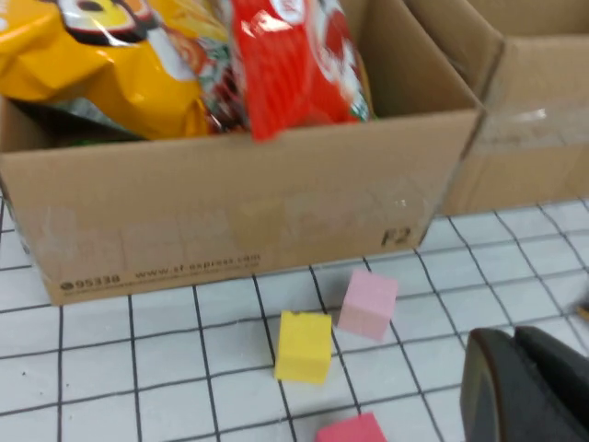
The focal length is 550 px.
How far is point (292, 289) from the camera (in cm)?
46.8
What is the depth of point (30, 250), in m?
0.371
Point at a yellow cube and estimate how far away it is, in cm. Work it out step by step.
Location: (304, 359)
Edge pixels: (301, 381), (308, 313)
Apparent span = √((308 - 301)² + (381 - 313)²) = 68 px
Actual span ≈ 4.9 cm
Distance from the camera = focal length · actual span / apparent span = 550 · 4.9 / 68 = 39.6 cm
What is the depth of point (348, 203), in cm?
42.6
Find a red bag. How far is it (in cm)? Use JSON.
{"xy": [297, 63], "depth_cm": 33.4}
